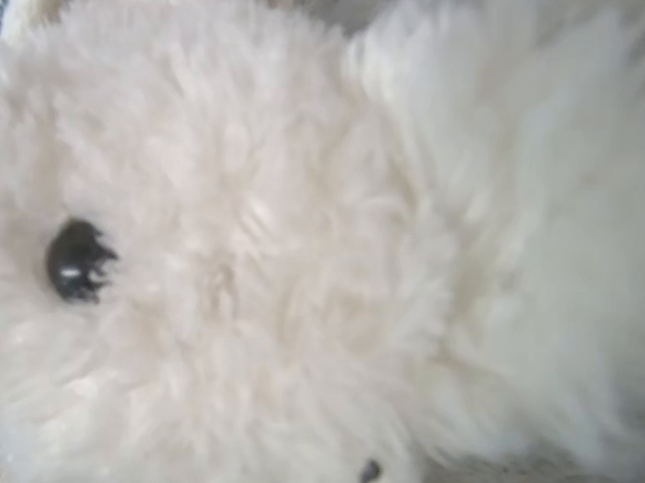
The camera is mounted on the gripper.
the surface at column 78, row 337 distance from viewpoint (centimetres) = 6.4
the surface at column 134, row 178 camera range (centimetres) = 6.9
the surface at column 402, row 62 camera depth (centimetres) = 7.7
